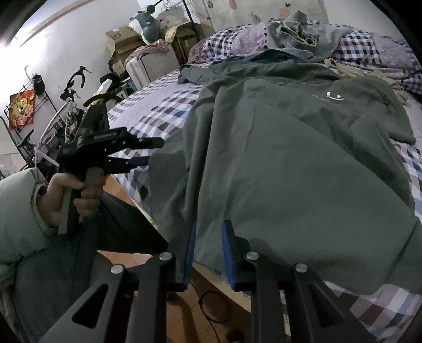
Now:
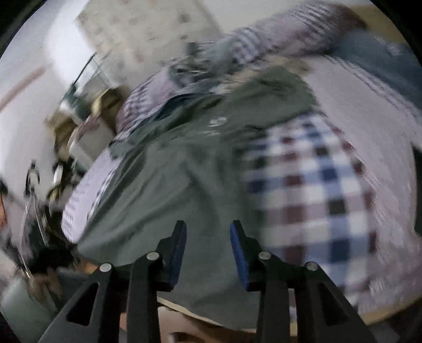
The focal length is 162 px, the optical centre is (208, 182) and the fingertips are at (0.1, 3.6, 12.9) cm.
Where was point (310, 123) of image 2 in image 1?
[411, 153]
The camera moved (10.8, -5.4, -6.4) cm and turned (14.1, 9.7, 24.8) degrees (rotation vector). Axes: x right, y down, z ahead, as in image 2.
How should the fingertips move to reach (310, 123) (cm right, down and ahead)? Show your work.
Same point in image 1: (411, 153)
Lens distortion: too large to triangulate
Depth: about 23.9 cm
Right of the camera: about 18.6 cm
Down from the camera: about -10.9 cm
From the fingertips = (right, down, depth) - fingertips = (18.6, -10.9, 23.9) - (0.1, 3.6, 12.9) = (18.5, -14.5, 11.0) cm
Would the fingertips close on that exact spot? no
